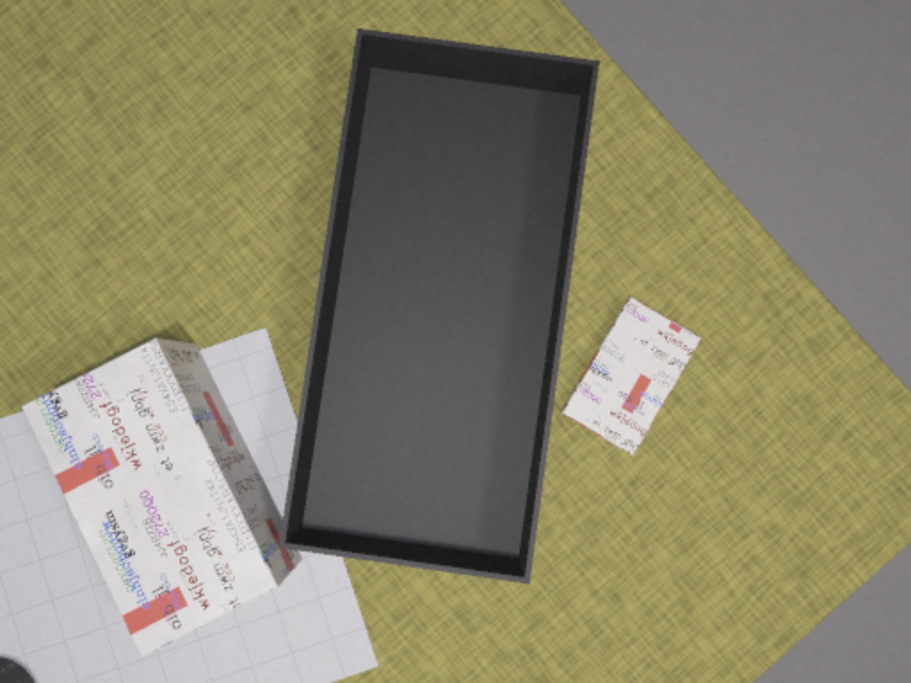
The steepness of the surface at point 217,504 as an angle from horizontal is 0 deg.
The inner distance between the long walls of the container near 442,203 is 0.15 metres.
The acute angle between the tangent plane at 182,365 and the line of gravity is 0 deg.
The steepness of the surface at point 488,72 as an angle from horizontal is 90 deg.
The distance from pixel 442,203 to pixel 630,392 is 0.19 metres.
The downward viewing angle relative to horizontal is 87 deg.
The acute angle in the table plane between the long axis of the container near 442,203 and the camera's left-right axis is 82 deg.
